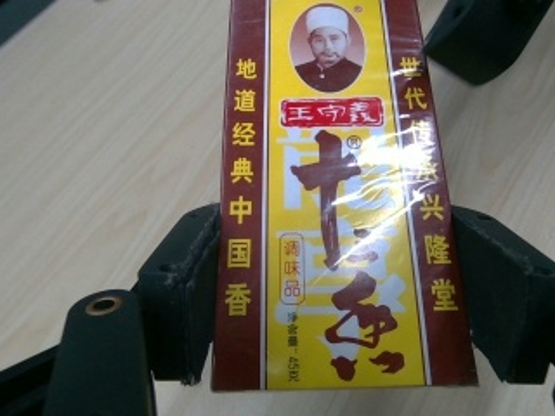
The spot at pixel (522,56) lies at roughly 20.1 cm from the camera.
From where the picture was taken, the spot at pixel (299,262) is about 7.9 cm away.
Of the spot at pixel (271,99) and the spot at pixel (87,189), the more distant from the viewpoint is the spot at pixel (87,189).
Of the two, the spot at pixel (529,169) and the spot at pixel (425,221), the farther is the spot at pixel (529,169).
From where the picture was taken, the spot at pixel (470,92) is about 20.0 cm away.
